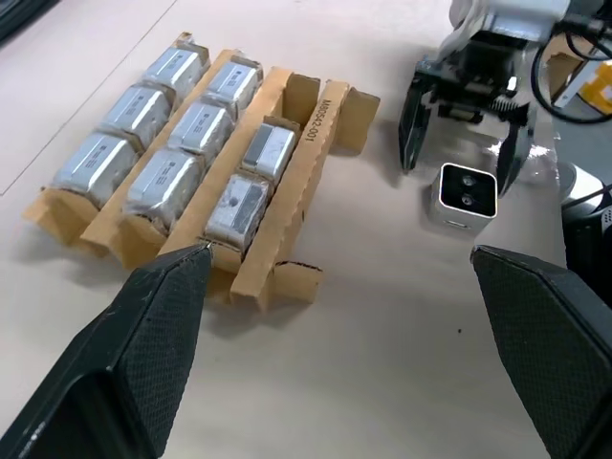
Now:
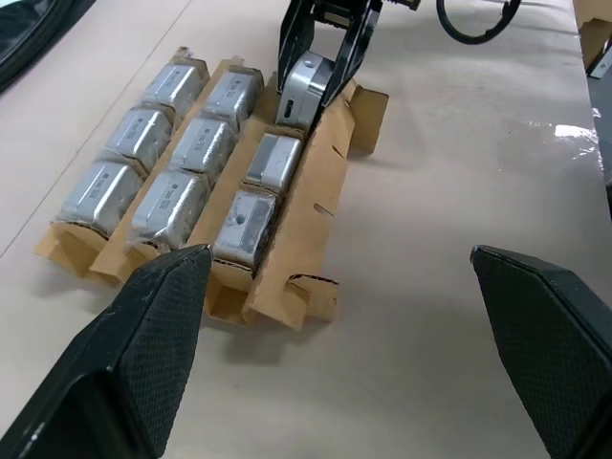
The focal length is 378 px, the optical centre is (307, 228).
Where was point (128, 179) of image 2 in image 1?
[125, 153]
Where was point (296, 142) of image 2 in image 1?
[291, 133]
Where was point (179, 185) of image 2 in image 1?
[176, 163]
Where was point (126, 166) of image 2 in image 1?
[124, 141]
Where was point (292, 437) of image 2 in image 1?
[269, 408]
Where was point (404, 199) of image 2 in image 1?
[384, 198]
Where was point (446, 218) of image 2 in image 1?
[421, 219]
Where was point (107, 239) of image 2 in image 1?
[99, 209]
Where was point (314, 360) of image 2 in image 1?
[293, 340]
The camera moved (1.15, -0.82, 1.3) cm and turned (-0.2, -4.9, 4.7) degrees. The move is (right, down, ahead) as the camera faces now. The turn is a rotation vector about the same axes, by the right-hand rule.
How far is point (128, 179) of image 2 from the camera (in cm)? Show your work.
In image 1: (125, 153)
Lens distortion: small
Without the rotation = (125, 153) rotated by (0.2, 4.9, -4.7) degrees = (158, 168)
Shift in x = 158 - 128 = 30 px
Pixels from centre = 158 - 307 = -149 px
Depth = (focal length × move right - pixels from centre × move ahead) / shift = (378 × 1.15 - (-149) × 1.3) / 30 = (434.7 - (-193.7)) / 30 = 628.4 / 30 = 20.9 cm
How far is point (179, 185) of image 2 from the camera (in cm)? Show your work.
In image 1: (176, 163)
Lens distortion: small
Without the rotation = (176, 163) rotated by (0.2, 4.9, -4.7) degrees = (206, 173)
Shift in x = 206 - 179 = 27 px
Pixels from centre = 206 - 307 = -101 px
Depth = (focal length × move right - pixels from centre × move ahead) / shift = (378 × 1.15 - (-101) × 1.3) / 27 = (434.7 - (-131.3)) / 27 = 566 / 27 = 21.0 cm
